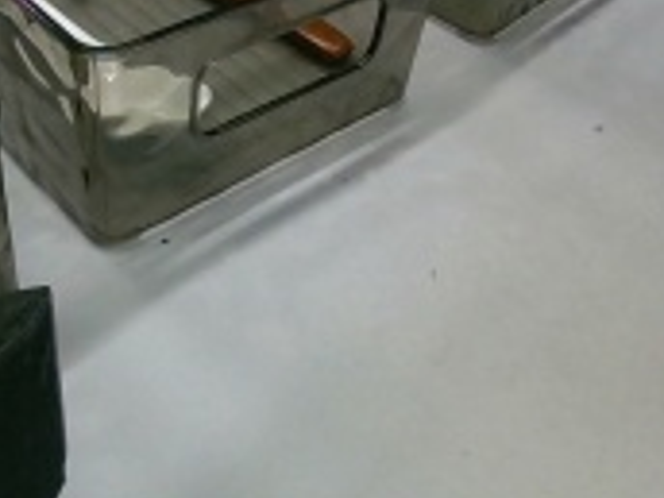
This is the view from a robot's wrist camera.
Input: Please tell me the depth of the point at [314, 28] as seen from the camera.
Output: approximately 14.0 inches
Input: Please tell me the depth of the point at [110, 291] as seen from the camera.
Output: approximately 10.3 inches
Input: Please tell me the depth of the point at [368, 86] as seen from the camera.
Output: approximately 12.7 inches
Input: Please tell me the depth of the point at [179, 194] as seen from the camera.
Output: approximately 10.9 inches
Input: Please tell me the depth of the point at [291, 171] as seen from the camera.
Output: approximately 12.2 inches
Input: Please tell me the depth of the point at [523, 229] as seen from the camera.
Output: approximately 12.2 inches
